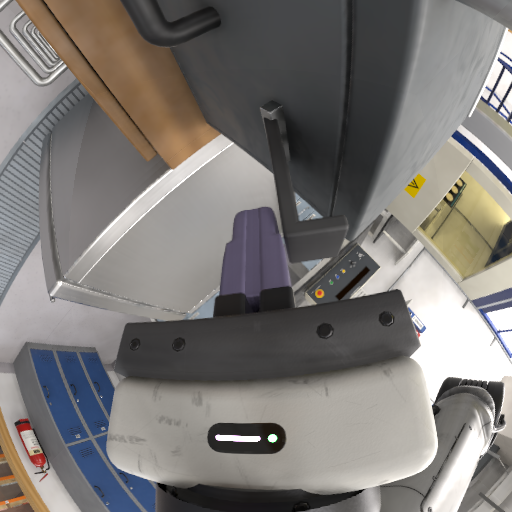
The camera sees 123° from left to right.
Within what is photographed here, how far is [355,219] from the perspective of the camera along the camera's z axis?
0.487 ft

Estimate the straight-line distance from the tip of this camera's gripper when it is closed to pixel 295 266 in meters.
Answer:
2.083

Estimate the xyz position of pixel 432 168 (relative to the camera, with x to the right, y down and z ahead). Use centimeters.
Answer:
(99.0, -49.1, 101.7)

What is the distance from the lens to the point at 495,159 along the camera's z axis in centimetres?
238.2

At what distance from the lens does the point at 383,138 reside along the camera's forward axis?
79 mm

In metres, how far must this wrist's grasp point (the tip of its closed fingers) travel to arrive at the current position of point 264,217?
0.023

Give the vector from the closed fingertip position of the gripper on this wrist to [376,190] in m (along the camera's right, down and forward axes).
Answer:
(0.063, -0.025, -0.015)

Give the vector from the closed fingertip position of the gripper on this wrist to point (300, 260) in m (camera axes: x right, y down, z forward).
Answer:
(0.022, 0.014, -0.001)

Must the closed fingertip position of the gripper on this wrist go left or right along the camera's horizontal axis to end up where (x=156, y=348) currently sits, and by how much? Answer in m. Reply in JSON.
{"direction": "left", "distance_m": 0.034}

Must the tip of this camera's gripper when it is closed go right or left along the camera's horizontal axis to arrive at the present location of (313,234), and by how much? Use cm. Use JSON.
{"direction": "right", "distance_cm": 2.2}

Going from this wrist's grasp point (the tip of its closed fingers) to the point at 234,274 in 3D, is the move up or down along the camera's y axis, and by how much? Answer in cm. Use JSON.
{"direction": "down", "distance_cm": 1.8}

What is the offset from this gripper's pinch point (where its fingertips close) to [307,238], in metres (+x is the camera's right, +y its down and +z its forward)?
(0.020, 0.004, -0.030)

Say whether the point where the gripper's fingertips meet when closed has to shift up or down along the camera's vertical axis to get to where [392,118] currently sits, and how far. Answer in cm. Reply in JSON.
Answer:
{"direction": "up", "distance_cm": 4.0}

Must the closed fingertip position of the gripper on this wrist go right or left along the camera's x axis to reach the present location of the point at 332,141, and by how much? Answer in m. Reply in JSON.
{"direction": "right", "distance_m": 0.037}

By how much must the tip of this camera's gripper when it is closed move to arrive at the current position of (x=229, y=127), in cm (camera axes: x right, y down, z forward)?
(-2.9, -11.7, 8.3)

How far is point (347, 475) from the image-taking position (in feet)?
0.109

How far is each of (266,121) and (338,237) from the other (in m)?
0.080

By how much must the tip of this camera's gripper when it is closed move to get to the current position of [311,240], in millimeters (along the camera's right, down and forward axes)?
(22, 4, -27)
